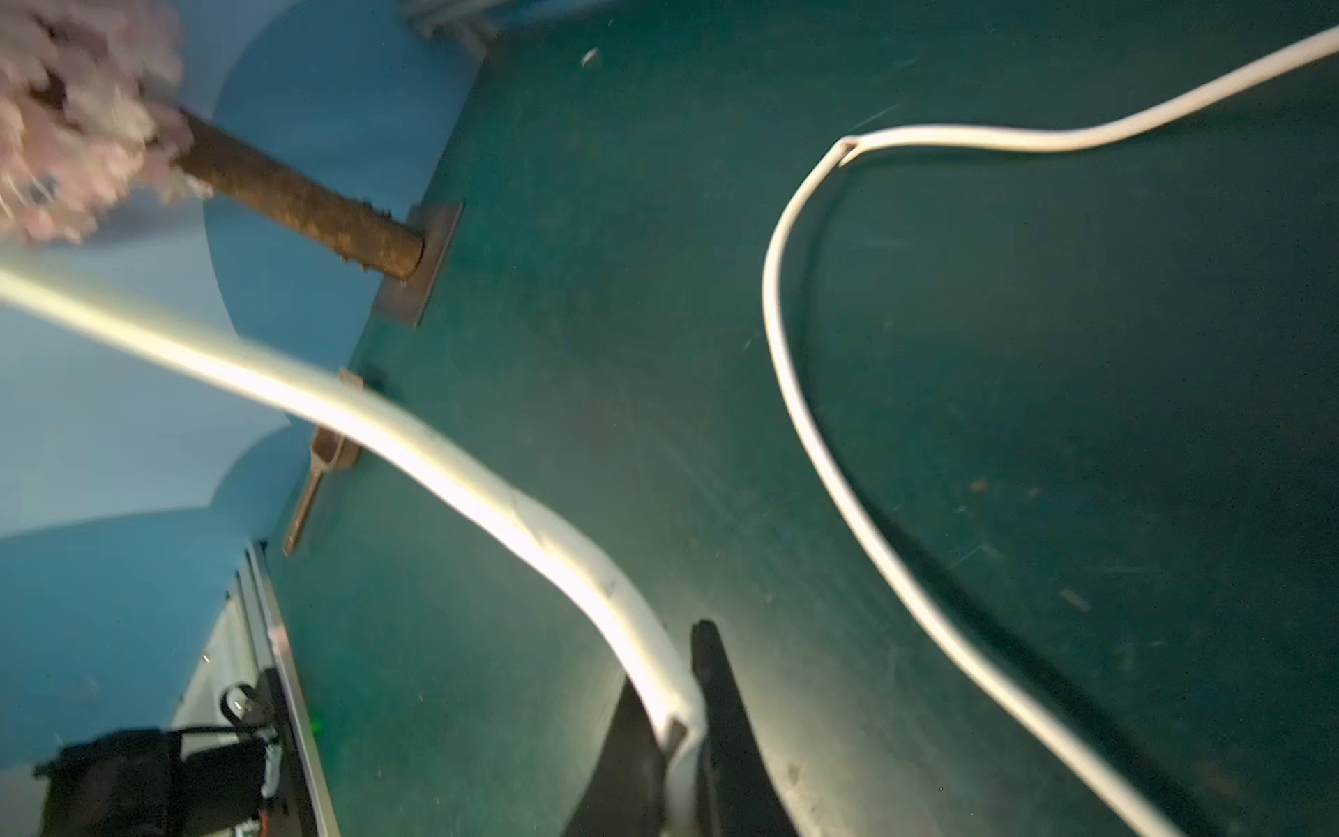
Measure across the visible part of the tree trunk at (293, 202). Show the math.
Physical span ≈ 5.1 cm
Edge pixels: (282, 224), (306, 177)
Span in pixels = √((306 − 282)² + (224 − 177)²) = 53 px
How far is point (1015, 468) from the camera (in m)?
0.19
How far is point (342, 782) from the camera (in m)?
0.40
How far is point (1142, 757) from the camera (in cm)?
14.8
